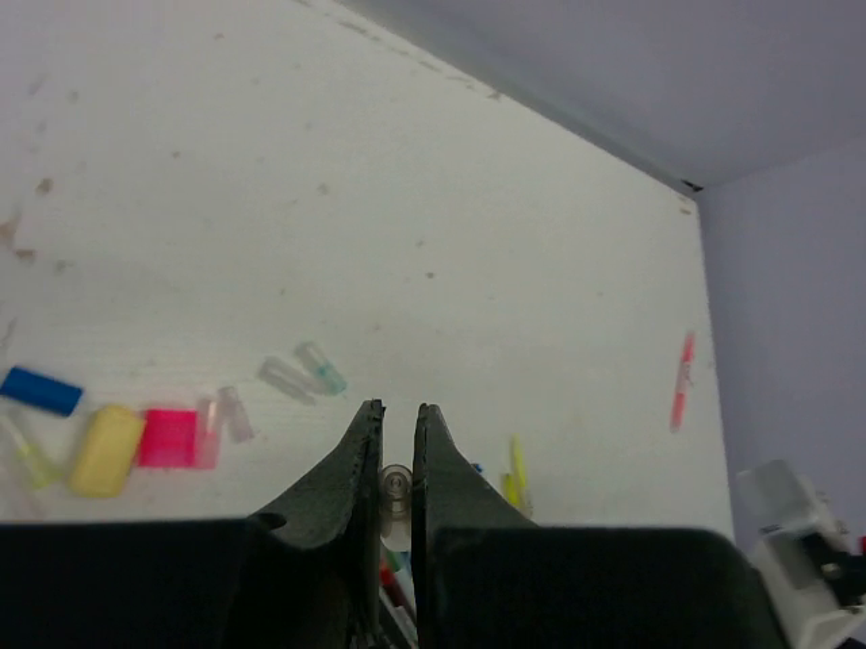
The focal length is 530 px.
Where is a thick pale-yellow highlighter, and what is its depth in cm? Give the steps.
Location: (103, 465)
Edge pixels: (91, 496), (124, 407)
Size in pixels = sqrt((124 - 91)**2 + (496 - 407)**2) = 95 px
Physical size ~ 4.3 cm
Depth = focal length * physical size / size in pixels = 530 * 4.3 / 95 = 24.0 cm
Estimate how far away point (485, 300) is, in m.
0.47
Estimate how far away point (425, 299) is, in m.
0.42
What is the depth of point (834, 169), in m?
0.71
